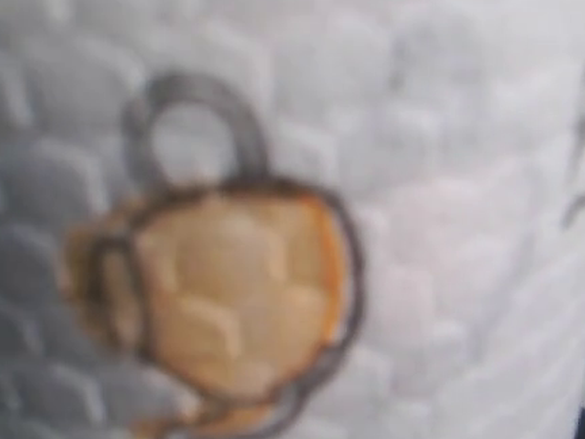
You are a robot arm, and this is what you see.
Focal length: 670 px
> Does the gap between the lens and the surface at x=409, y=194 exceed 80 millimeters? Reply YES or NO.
NO
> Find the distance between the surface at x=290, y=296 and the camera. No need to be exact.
Approximately 5 centimeters.
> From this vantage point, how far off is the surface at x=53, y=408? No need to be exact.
The depth is 6 centimeters.
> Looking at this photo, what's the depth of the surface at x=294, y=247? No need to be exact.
That's 5 centimeters.
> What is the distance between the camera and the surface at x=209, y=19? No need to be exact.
Looks like 5 centimeters.
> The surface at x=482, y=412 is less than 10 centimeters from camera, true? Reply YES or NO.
YES
